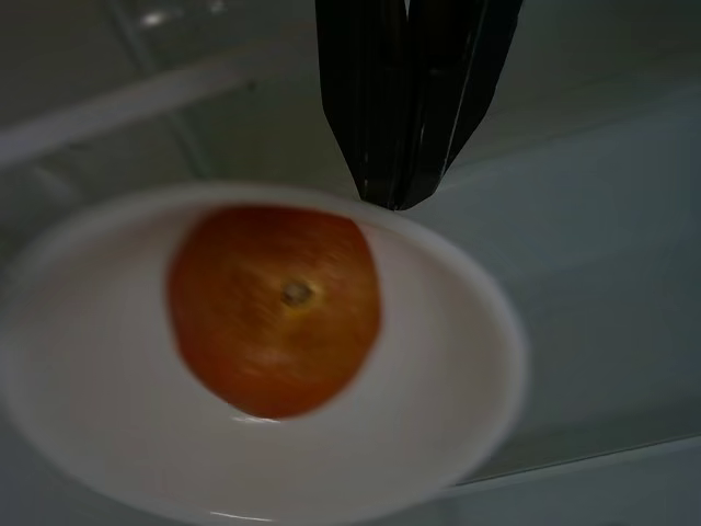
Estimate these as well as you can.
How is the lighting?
Dim and dark

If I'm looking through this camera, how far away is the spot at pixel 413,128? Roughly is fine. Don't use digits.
three inches

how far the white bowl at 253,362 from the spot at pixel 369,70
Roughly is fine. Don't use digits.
three inches

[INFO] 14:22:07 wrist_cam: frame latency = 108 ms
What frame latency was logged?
The logged frame latency was 108 ms.

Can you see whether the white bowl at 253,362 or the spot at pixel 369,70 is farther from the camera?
the white bowl at 253,362

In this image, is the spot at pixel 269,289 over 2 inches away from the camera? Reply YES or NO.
YES

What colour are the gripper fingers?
The gripper fingers are black.

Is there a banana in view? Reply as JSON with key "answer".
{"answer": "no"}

